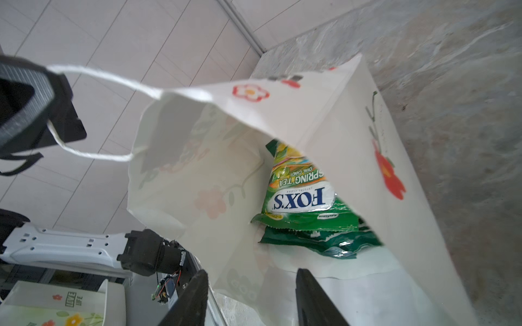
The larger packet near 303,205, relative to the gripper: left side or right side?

Right

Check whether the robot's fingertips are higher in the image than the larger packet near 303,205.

No

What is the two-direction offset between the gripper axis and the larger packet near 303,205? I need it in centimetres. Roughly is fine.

Right: 6 centimetres, down: 4 centimetres

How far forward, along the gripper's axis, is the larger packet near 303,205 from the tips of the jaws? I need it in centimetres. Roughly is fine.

11 centimetres

